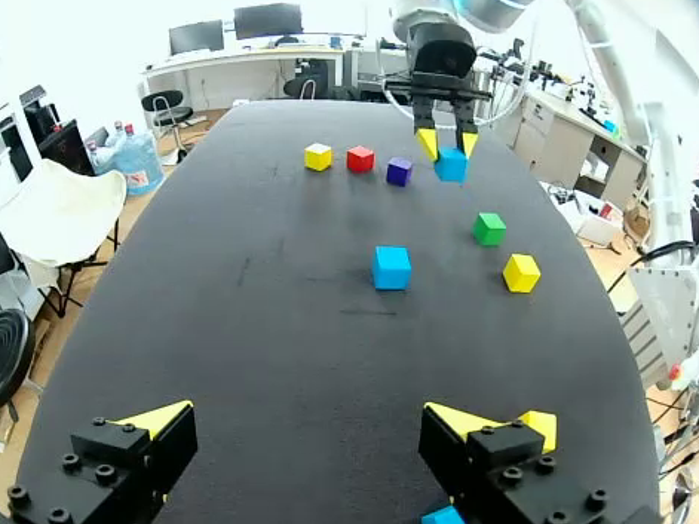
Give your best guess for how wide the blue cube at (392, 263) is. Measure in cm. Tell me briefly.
The blue cube at (392, 263) is approximately 3.5cm in width.

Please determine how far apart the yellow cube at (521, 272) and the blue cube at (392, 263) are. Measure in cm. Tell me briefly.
The yellow cube at (521, 272) and the blue cube at (392, 263) are 14.8cm apart.

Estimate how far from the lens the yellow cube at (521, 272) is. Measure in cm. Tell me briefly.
The yellow cube at (521, 272) lies at roughly 27.5cm from the camera.

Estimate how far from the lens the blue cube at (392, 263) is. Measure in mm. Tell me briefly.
The z-distance from the camera to the blue cube at (392, 263) is 284mm.

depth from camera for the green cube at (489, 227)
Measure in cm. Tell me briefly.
The green cube at (489, 227) has a depth from the camera of 32.2cm.

